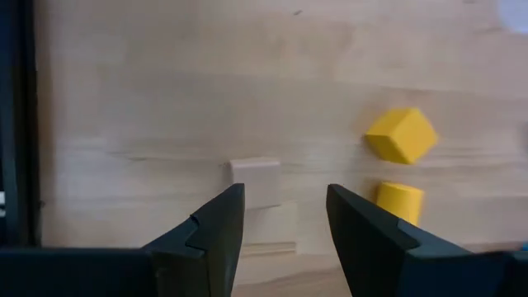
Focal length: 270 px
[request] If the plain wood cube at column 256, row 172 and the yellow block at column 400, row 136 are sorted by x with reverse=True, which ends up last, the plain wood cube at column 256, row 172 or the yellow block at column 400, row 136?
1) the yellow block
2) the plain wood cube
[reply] 2
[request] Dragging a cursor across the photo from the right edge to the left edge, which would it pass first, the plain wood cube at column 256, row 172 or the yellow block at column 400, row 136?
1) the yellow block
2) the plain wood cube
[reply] 1
